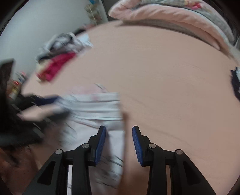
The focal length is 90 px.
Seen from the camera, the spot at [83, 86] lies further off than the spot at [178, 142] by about 99 millimetres.
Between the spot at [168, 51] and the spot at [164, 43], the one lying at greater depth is the spot at [164, 43].
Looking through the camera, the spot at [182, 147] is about 79 millimetres away.
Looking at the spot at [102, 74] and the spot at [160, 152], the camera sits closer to the spot at [160, 152].
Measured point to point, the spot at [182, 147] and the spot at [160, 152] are 41 millimetres apart.
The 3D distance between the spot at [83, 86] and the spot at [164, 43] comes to 256 millimetres.
